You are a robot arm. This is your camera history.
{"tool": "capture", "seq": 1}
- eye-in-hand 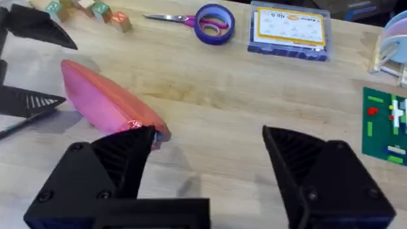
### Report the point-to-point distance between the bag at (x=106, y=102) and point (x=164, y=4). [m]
about 0.340m

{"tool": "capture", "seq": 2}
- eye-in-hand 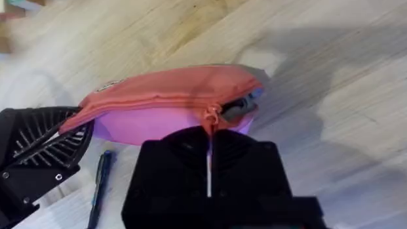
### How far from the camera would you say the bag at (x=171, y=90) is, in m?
about 0.226m

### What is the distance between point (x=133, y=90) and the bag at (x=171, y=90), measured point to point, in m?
about 0.038m

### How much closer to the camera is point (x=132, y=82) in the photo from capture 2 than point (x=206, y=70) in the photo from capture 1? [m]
0.303m

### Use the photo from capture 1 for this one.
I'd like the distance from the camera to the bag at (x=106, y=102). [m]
about 0.411m

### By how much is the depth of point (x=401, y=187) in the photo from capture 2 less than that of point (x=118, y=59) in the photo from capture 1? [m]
0.290m

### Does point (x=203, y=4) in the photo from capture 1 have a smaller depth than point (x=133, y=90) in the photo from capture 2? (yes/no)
no

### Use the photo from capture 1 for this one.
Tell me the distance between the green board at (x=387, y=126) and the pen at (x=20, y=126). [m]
about 0.750m

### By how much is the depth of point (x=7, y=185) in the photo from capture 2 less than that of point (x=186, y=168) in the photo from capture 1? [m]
0.228m

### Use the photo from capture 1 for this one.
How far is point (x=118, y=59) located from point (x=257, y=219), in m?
about 0.438m

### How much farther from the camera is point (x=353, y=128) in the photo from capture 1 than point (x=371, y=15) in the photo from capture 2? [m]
0.264m

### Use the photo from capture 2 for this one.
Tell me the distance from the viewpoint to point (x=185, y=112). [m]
about 0.223m

